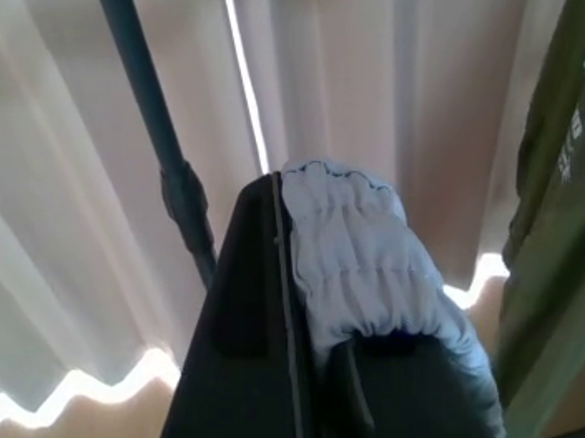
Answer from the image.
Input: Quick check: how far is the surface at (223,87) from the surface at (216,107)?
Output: Somewhere around 33 millimetres.
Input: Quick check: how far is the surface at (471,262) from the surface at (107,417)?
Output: Somewhere around 864 millimetres.
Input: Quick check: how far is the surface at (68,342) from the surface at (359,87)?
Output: Somewhere around 761 millimetres.
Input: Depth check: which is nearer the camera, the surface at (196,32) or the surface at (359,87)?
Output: The surface at (196,32) is closest.
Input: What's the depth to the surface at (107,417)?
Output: It's 1151 millimetres away.
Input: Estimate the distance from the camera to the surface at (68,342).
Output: That's 1063 millimetres.
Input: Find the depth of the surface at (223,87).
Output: 719 millimetres from the camera.
